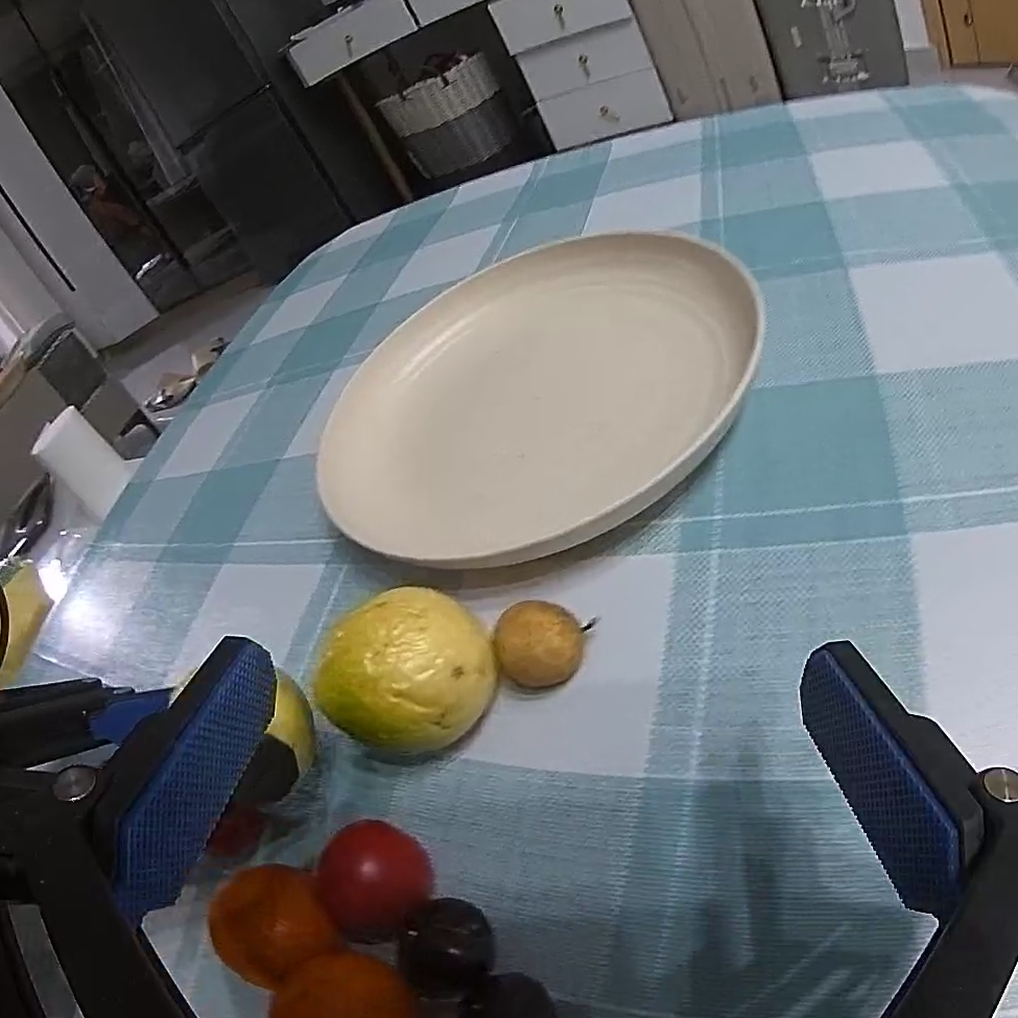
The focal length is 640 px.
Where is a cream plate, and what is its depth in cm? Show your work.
Pixel: (562, 386)
Endpoints: (325, 510), (759, 293)
Size in pixels = sqrt((759 - 325)**2 + (510 - 293)**2) = 485 px
Physical size ~ 19.9 cm
Distance = focal length * physical size / size in pixels = 640 * 19.9 / 485 = 26.3 cm
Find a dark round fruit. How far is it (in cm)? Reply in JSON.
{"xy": [446, 943], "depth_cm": 12.4}
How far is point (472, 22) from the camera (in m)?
1.560
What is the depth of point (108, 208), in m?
2.334
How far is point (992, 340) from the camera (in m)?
0.204
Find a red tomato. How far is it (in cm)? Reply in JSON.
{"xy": [371, 872], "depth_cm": 13.8}
